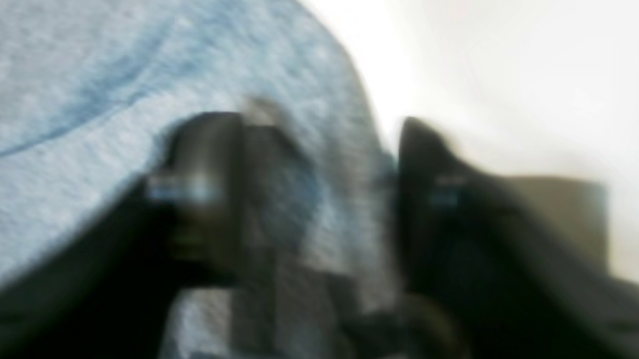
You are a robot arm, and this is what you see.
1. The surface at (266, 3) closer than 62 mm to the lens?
no
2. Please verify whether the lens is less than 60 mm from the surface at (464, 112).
no
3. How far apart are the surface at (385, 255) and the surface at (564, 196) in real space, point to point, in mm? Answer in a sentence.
The surface at (385, 255) and the surface at (564, 196) sit about 47 mm from each other.
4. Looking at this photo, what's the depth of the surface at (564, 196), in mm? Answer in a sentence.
In camera coordinates, the surface at (564, 196) has a depth of 100 mm.
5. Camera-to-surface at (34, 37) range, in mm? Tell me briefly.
The surface at (34, 37) sits 123 mm from the camera.
